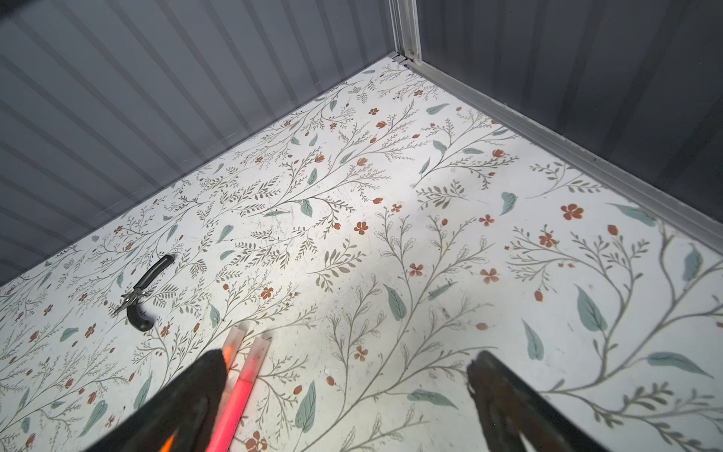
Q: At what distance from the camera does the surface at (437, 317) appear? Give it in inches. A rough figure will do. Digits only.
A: 8
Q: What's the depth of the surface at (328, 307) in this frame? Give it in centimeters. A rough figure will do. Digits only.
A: 25
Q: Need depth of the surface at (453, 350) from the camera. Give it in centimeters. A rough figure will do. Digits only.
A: 20
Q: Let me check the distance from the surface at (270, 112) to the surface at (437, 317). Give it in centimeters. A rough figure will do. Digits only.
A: 49
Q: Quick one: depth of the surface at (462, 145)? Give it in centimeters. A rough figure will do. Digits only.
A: 31
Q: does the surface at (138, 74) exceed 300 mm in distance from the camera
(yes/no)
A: yes
